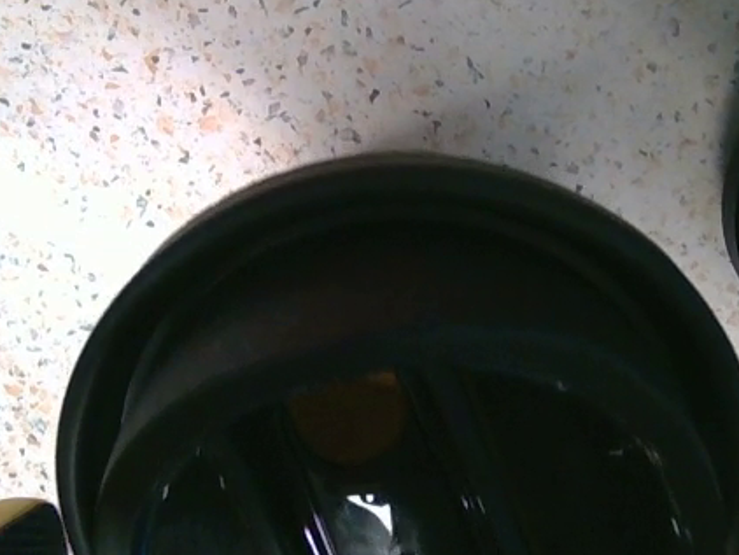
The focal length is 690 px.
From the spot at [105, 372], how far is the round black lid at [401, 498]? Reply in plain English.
Around 3.8 centimeters, point to point.
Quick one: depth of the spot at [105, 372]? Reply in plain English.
Depth: 8.2 centimeters.
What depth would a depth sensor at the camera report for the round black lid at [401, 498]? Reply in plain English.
The round black lid at [401, 498] sits about 7.5 centimeters away.
